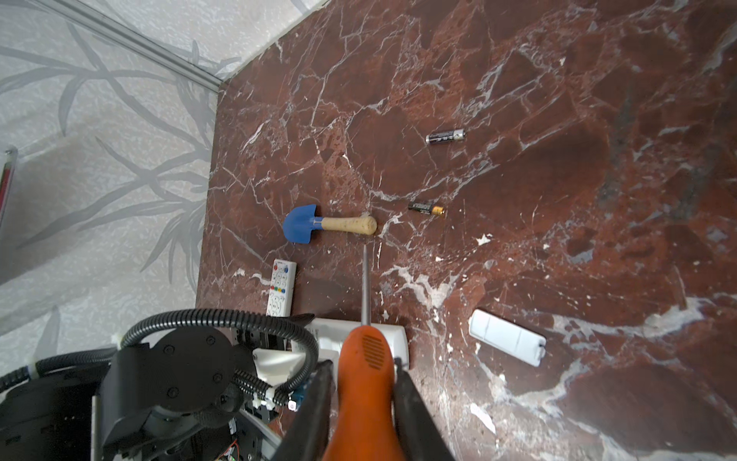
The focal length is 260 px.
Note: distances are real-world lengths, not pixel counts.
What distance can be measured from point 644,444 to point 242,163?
27.29 inches

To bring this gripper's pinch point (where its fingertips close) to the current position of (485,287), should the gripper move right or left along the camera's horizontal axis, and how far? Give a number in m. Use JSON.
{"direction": "right", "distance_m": 0.126}

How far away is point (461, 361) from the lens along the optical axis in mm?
265

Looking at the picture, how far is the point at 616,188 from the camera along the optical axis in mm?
206

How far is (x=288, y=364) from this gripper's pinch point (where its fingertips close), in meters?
0.206

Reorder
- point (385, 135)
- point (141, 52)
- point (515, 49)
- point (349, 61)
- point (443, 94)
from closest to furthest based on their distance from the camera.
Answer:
1. point (515, 49)
2. point (443, 94)
3. point (385, 135)
4. point (349, 61)
5. point (141, 52)

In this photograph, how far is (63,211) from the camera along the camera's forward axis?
0.552 meters

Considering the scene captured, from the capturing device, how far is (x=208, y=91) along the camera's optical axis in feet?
2.518

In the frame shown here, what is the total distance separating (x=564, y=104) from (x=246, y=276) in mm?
553

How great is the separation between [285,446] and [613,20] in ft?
1.150

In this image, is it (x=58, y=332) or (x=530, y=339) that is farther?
(x=58, y=332)

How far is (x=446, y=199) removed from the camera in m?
0.291

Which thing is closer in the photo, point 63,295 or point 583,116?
point 583,116

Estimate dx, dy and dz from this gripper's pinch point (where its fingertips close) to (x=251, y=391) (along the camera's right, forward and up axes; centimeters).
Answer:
(-9.5, 13.7, -8.2)

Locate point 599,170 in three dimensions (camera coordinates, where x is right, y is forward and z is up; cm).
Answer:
(19.8, 21.3, 4.8)

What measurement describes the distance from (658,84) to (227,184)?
2.321 ft

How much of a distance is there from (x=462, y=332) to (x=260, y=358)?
21.2cm

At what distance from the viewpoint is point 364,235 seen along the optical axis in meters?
0.358

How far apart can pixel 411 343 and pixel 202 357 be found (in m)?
0.209

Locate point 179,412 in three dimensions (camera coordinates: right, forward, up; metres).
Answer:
(-0.116, 0.167, -0.109)

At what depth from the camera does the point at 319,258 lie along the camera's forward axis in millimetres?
408

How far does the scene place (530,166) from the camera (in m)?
0.244

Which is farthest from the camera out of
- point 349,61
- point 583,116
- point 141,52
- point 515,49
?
point 141,52

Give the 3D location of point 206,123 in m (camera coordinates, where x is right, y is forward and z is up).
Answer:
(-0.450, 0.764, 0.301)

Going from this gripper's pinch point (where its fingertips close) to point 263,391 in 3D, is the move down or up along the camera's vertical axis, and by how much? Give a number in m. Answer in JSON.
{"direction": "down", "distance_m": 0.077}

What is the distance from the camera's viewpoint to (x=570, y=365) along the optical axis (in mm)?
212

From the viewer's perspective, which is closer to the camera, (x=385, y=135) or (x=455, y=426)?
(x=455, y=426)
